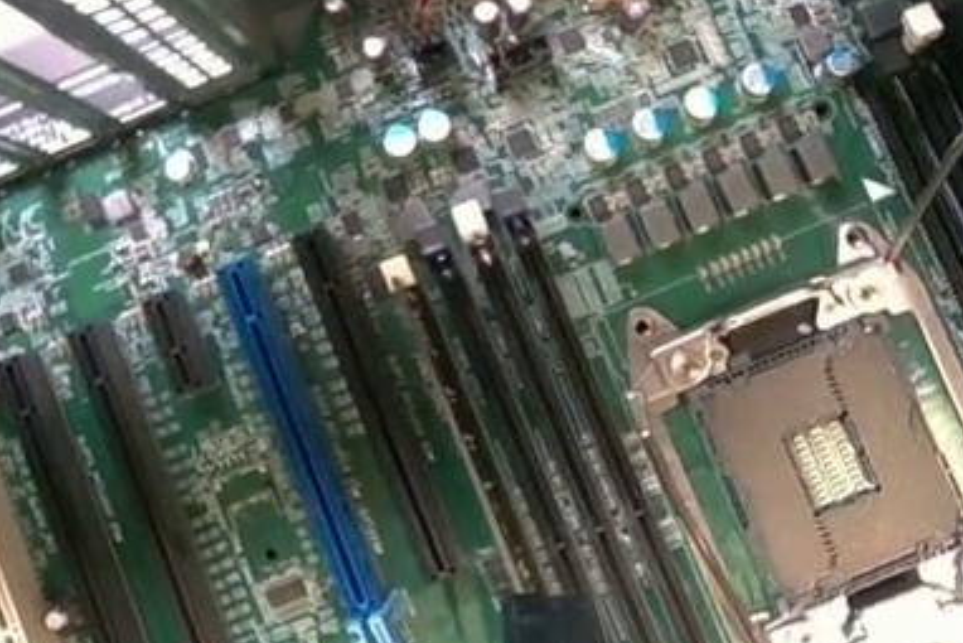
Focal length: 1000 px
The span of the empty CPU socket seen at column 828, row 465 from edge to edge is 0.05m.
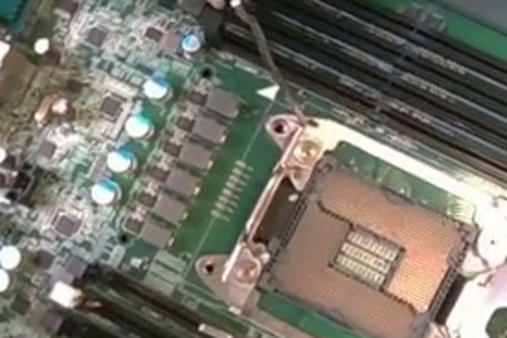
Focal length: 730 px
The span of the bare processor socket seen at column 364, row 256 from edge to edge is 0.06m.
